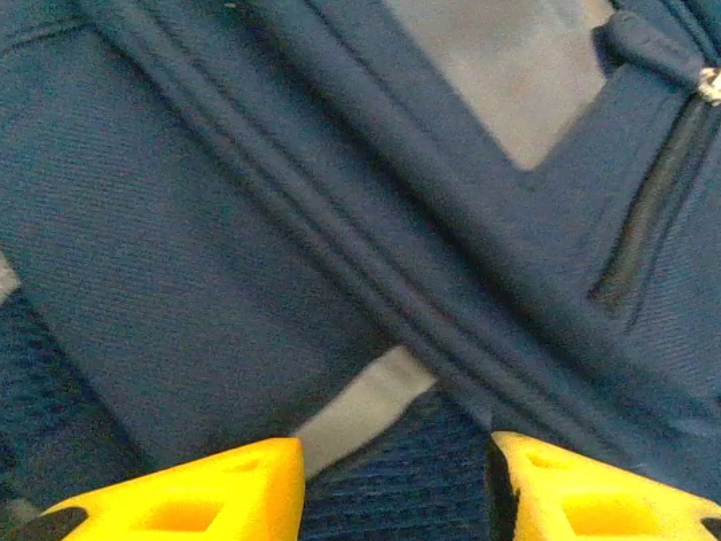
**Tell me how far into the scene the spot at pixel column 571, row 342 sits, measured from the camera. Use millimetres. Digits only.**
104

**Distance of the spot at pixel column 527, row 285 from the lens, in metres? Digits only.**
0.102

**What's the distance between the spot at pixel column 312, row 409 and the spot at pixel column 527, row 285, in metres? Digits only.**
0.048

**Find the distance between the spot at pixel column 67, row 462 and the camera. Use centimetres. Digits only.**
9.8

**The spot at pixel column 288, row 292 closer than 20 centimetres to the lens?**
yes

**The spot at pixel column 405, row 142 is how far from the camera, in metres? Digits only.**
0.099

